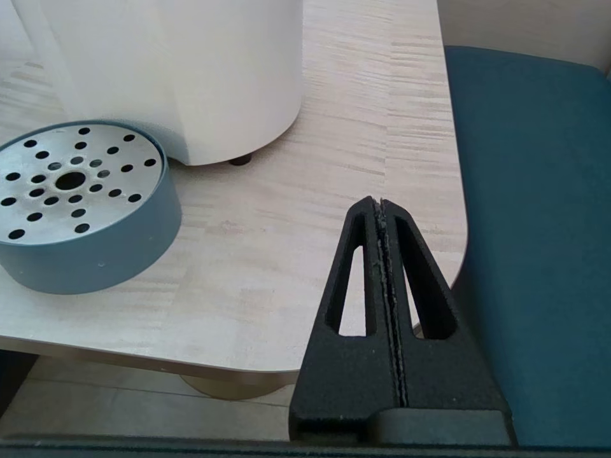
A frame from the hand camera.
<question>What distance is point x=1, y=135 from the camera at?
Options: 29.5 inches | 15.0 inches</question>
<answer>15.0 inches</answer>
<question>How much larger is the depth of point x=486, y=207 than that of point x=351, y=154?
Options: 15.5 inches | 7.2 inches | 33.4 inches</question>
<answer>15.5 inches</answer>
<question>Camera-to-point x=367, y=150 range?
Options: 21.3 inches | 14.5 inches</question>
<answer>14.5 inches</answer>
